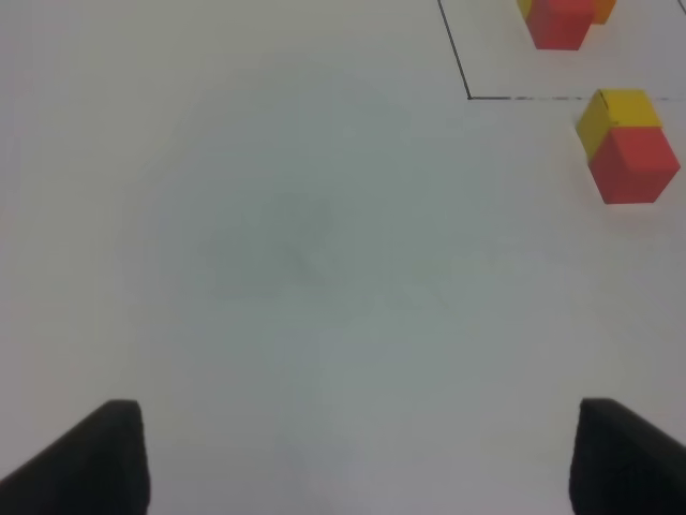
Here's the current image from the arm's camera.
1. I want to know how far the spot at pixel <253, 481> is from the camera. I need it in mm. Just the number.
338
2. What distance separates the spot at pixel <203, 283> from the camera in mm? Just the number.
402
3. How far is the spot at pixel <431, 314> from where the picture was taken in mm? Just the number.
406
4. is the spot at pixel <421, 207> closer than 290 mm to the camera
no
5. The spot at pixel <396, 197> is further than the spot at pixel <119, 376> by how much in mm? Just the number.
94
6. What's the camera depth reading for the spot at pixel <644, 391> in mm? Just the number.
391
